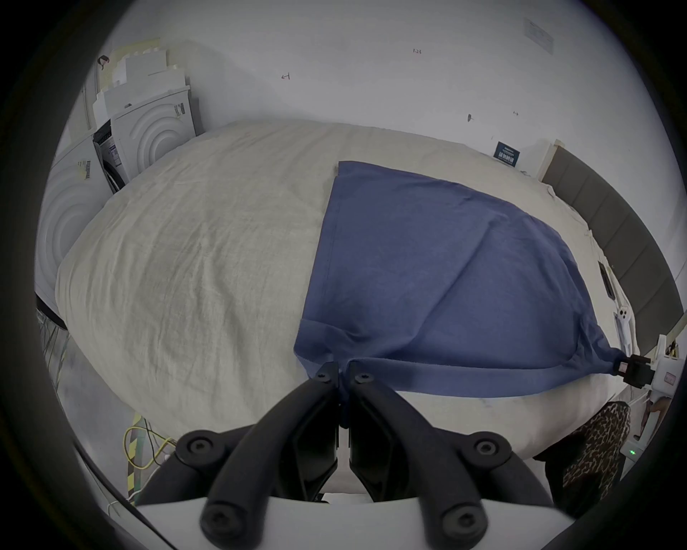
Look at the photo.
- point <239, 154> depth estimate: 472 millimetres
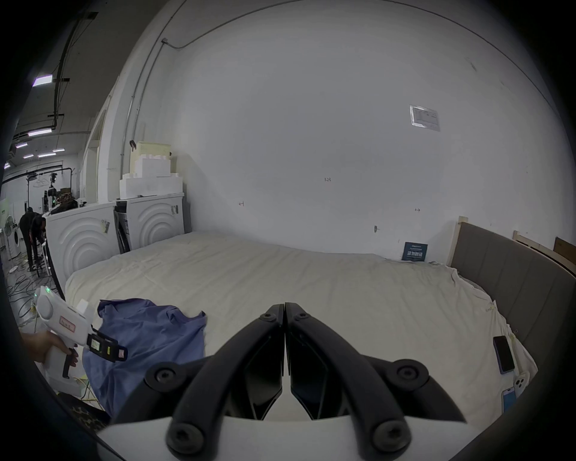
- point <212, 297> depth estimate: 535 millimetres
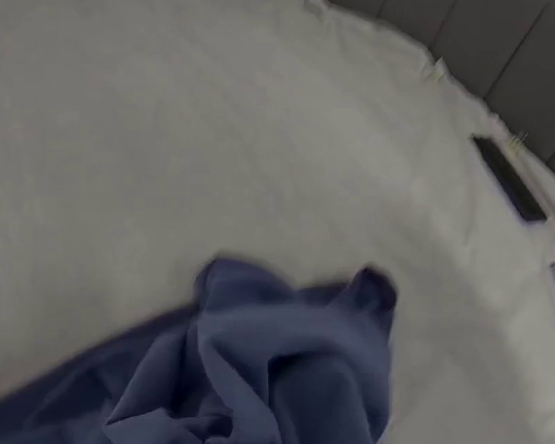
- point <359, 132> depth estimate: 450 millimetres
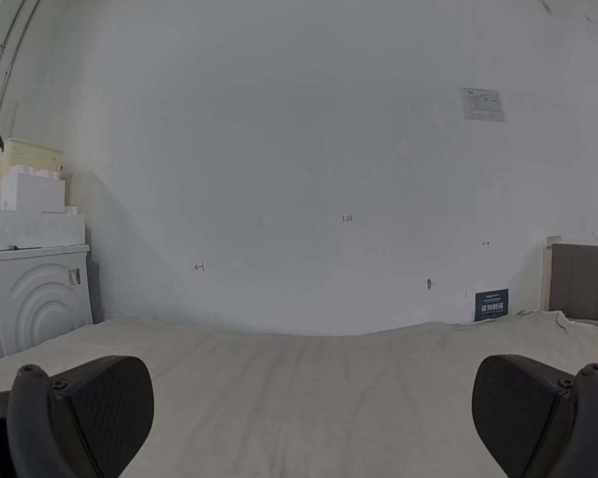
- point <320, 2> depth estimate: 1114 millimetres
